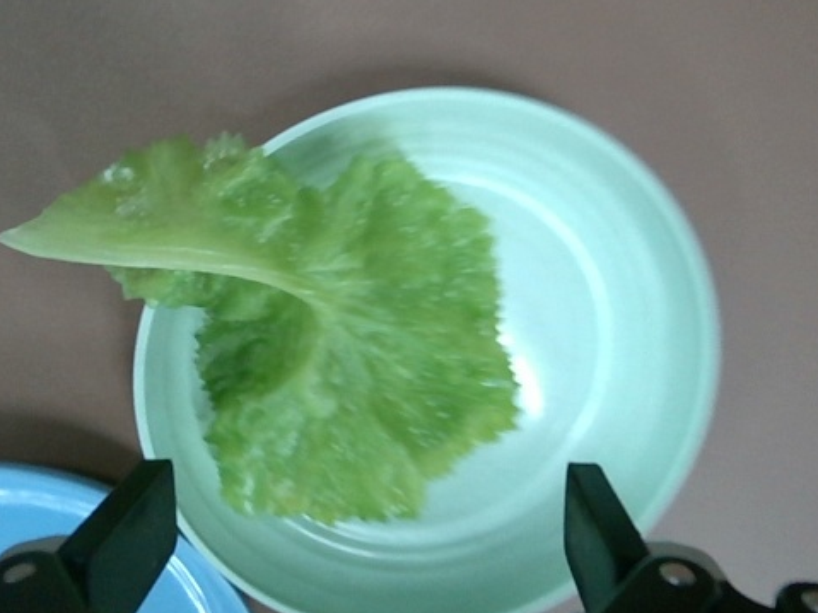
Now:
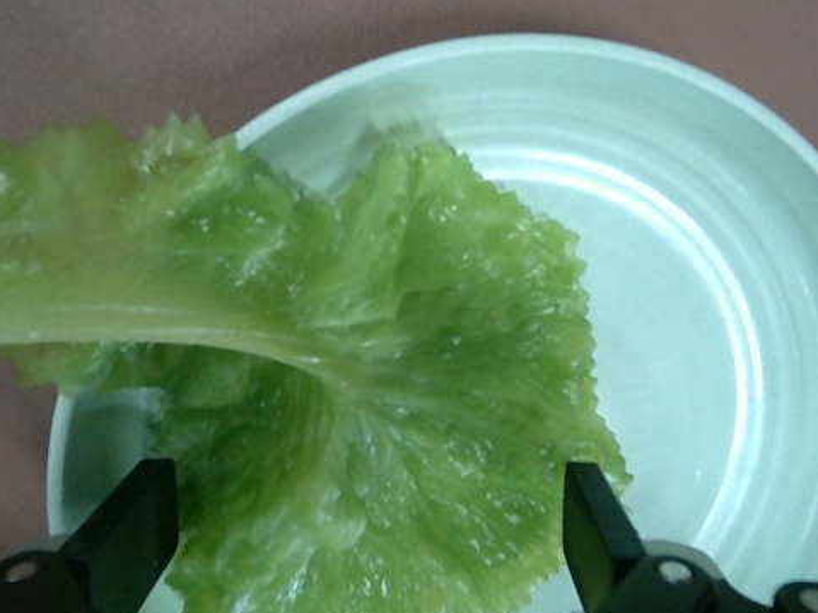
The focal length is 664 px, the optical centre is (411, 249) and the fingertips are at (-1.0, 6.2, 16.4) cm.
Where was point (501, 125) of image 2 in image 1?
[439, 142]
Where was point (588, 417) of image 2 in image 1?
[492, 344]
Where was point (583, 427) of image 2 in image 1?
[488, 352]
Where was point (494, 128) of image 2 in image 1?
[435, 144]
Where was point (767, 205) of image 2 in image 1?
[619, 205]
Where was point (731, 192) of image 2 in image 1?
[596, 196]
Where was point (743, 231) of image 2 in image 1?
[603, 222]
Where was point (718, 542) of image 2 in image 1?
[587, 435]
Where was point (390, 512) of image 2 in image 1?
[355, 400]
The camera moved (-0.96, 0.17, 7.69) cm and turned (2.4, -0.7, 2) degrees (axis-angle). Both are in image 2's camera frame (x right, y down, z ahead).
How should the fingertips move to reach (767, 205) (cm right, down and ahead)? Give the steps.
In image 1: (619, 205)
Lens distortion: small
Without the rotation = (619, 205) rotated by (-2.4, 0.7, -2) degrees = (626, 225)
Disparity in x = 626 − 767 = -141 px
Pixels from centre = 626 − 411 = 215 px
Depth = (focal length × move right − pixels from centre × move ahead) ÷ disparity = (664 × (-0.96) − 215 × 7.69) ÷ (-141) = (-637.44 − 1653.35) ÷ (-141) = -2290.79 ÷ (-141) = 16.2 cm
Right of the camera = (x − centre x) × depth ÷ focal length = (767 − 411) × 16.2 ÷ 664 = 8.7 cm
Down from the camera = (y − centre y) × depth ÷ focal length = (205 − 249) × 16.2 ÷ 664 = -1.1 cm
Offset = (right, down, depth) − fingertips = (8.7, -1.1, 16.2) − (-1.0, 6.2, 16.4) = (9.7, -7.3, -0.2) cm
Is that point where the fingertips would close? no
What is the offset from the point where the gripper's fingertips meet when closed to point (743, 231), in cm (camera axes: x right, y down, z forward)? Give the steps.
In image 1: (603, 222)
Lens distortion: small
Without the rotation = (603, 222) rotated by (-2.4, 0.7, -2) degrees = (611, 243)
Disparity in x = 611 − 743 = -132 px
Pixels from centre = 611 − 411 = 200 px
Depth = (focal length × move right − pixels from centre × move ahead) ÷ disparity = (664 × (-0.96) − 200 × 7.69) ÷ (-132) = (-637.44 − 1538) ÷ (-132) = -2175.44 ÷ (-132) = 16.5 cm
Right of the camera = (x − centre x) × depth ÷ focal length = (743 − 411) × 16.5 ÷ 664 = 8.2 cm
Down from the camera = (y − centre y) × depth ÷ focal length = (231 − 249) × 16.5 ÷ 664 = -0.4 cm
Offset = (right, down, depth) − fingertips = (8.2, -0.4, 16.5) − (-1.0, 6.2, 16.4) = (9.2, -6.6, 0.1) cm
Is that point where the fingertips would close? no
